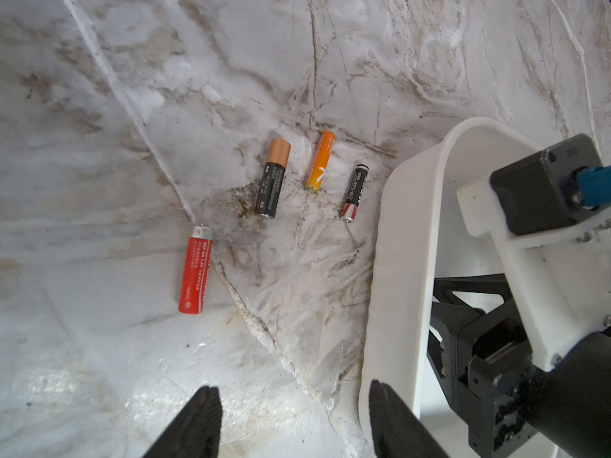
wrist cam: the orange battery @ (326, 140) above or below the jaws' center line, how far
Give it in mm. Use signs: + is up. 61
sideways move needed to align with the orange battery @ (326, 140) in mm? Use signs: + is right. 22
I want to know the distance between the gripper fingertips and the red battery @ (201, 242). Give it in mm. 100
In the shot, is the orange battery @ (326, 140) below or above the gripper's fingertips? above
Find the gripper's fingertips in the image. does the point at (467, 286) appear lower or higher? higher
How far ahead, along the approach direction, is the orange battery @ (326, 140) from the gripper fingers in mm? 144
